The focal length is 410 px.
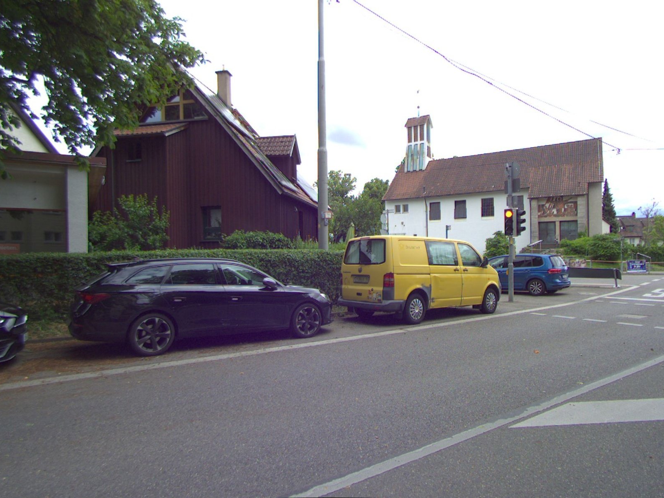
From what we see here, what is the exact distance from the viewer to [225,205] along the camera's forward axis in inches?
644

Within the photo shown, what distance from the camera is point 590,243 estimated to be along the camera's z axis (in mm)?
34611

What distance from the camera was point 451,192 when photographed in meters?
51.9

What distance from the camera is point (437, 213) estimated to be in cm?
5299

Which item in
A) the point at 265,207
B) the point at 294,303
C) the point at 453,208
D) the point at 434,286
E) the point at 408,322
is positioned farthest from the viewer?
the point at 453,208

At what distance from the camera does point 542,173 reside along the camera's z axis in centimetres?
4677

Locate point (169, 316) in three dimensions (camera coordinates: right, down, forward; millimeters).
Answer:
(-2566, 1016, 6420)

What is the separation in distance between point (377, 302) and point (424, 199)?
46.8 metres

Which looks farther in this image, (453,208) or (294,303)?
(453,208)

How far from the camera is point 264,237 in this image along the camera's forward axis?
15.3 m

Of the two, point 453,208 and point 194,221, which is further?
point 453,208

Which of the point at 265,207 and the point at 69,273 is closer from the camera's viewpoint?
the point at 69,273

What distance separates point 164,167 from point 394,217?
43.3m

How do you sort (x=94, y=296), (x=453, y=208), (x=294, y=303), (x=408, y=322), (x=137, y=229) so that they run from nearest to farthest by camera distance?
(x=94, y=296)
(x=294, y=303)
(x=408, y=322)
(x=137, y=229)
(x=453, y=208)

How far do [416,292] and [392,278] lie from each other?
2.86 ft

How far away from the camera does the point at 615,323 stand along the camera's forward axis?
28.8 ft

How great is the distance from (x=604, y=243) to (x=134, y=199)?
3551 centimetres

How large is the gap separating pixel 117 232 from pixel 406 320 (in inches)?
402

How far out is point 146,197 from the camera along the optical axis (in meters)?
15.5

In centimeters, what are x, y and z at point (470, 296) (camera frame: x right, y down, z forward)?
(357, 120, 1055)

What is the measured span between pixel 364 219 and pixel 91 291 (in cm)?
1617

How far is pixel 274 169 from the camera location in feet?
54.6

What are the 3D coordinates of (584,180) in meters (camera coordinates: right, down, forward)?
(26.65, -6.97, 43.26)
